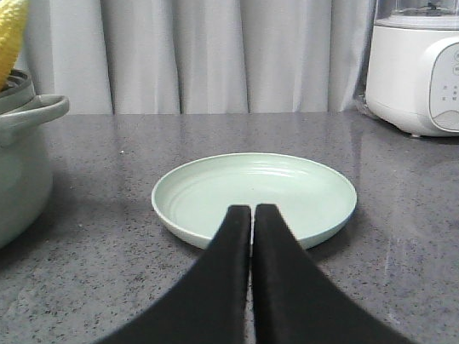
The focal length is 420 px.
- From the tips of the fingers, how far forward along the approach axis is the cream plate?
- around 271 mm
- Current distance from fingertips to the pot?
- around 286 mm
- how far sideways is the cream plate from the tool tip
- right by 64 mm
